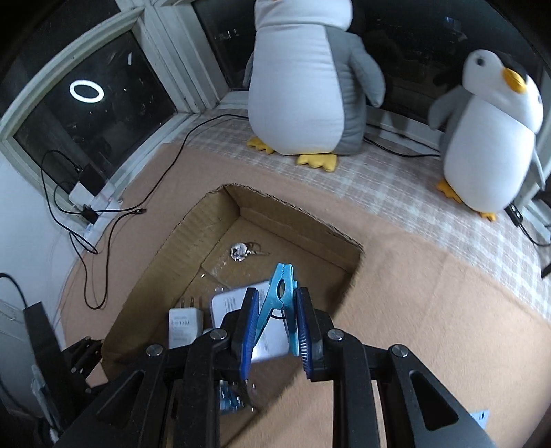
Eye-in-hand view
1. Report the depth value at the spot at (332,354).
7.1 cm
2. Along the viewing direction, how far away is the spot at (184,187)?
33.1 cm
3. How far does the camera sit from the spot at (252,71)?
23.5 cm
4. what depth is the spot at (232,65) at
37.8 cm
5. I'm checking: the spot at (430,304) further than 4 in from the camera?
yes
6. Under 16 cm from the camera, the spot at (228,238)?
no
